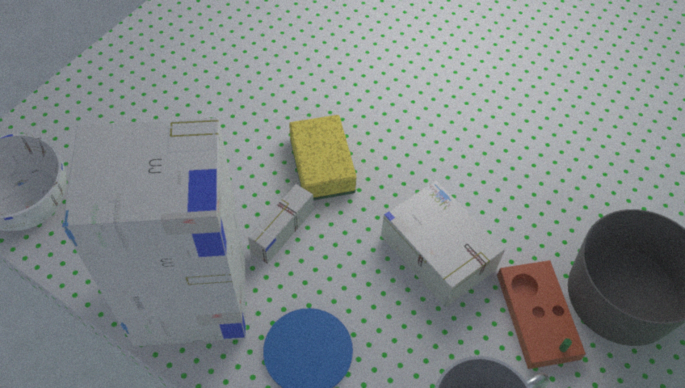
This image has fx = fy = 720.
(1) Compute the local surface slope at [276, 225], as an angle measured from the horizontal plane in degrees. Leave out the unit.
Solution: 0
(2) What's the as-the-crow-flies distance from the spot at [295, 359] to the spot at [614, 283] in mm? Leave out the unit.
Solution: 372
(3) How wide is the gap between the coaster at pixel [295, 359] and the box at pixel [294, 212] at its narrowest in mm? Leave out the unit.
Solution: 67
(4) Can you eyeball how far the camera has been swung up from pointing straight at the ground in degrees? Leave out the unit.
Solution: 33
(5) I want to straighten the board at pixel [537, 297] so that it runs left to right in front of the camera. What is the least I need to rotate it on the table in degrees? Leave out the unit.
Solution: 80
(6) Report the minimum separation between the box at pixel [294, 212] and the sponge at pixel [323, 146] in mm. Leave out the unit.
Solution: 5
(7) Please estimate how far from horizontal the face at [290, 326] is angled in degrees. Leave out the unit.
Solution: 0
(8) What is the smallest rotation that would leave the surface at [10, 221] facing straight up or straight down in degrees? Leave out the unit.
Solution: 87
